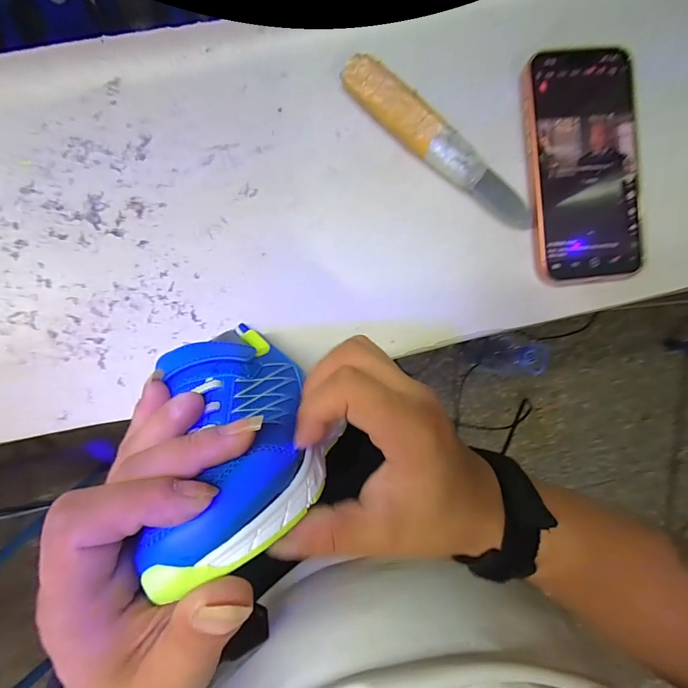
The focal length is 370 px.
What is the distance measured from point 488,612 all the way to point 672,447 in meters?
1.191

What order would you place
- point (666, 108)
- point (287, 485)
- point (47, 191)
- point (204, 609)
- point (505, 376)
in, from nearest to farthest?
1. point (204, 609)
2. point (287, 485)
3. point (47, 191)
4. point (666, 108)
5. point (505, 376)

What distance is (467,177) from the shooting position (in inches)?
10.40

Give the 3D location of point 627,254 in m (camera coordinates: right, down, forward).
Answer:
(0.209, -0.066, 0.275)

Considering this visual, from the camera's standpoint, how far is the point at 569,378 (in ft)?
3.516

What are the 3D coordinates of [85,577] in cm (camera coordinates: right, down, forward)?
(-8.6, 7.7, 12.4)

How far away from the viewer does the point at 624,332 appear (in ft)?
3.544

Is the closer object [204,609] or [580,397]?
[204,609]

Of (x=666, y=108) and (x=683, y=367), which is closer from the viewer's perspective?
(x=666, y=108)

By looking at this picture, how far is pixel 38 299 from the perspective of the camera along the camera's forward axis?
262 millimetres

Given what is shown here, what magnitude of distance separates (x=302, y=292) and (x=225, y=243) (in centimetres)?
6.6

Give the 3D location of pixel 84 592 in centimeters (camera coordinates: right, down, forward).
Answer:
(-8.7, 8.3, 12.4)

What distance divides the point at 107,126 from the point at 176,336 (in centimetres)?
15.4

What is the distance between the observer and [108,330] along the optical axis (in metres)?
0.267

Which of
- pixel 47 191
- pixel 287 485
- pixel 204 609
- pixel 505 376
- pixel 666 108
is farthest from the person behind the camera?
pixel 505 376

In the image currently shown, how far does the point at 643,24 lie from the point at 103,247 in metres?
0.448

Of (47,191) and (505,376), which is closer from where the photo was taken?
(47,191)

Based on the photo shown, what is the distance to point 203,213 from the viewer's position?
0.886 ft

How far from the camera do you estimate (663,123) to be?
0.340 meters

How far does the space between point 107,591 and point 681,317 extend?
1385mm

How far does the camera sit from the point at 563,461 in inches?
42.45

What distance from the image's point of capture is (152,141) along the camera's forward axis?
265 mm

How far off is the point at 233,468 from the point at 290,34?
0.981 ft
